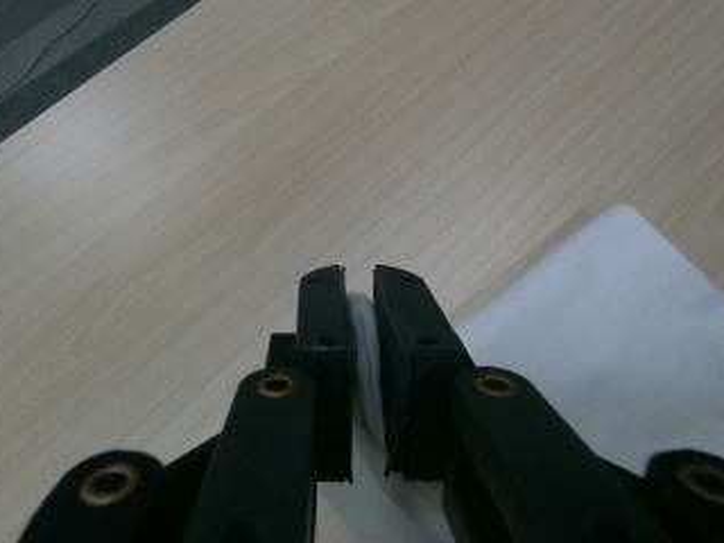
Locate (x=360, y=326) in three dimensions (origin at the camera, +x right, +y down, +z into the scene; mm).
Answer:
(0, 11, 99)

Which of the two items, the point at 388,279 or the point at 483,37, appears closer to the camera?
the point at 388,279

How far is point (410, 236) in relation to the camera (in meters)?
0.265

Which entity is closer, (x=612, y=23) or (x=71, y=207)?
(x=71, y=207)

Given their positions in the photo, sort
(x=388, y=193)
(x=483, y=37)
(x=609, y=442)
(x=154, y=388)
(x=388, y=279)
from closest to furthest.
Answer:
(x=388, y=279) → (x=609, y=442) → (x=154, y=388) → (x=388, y=193) → (x=483, y=37)

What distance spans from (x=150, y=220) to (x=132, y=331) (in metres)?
0.068

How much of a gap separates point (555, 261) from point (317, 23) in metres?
0.225

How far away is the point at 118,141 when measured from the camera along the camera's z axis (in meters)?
0.306

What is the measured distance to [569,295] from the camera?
0.798 feet

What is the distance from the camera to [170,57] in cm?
33.3

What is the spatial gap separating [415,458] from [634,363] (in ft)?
0.600

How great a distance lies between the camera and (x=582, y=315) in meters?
0.238

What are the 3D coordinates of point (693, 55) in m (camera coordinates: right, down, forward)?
(0.192, -0.126, 0.303)

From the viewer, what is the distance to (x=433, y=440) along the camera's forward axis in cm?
8.1

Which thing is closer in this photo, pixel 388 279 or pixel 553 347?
pixel 388 279

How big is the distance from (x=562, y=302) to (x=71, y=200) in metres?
0.285

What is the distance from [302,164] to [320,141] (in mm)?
19

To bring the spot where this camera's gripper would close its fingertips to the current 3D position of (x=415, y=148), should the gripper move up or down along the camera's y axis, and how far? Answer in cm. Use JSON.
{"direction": "up", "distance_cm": 7.9}

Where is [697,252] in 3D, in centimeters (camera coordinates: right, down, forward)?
(16.3, -0.9, 25.3)

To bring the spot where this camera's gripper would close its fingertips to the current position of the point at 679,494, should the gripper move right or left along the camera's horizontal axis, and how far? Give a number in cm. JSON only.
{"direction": "right", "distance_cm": 3.5}

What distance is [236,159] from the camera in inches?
11.54

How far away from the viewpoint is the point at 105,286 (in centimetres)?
26.4

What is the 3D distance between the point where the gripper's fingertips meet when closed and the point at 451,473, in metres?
0.047

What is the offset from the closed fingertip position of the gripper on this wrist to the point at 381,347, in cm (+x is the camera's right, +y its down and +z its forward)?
(0.4, 0.7, -2.0)

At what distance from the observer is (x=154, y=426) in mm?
232

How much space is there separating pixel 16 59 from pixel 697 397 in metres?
1.774

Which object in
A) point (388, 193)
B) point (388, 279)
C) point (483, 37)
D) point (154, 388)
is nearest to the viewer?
point (388, 279)
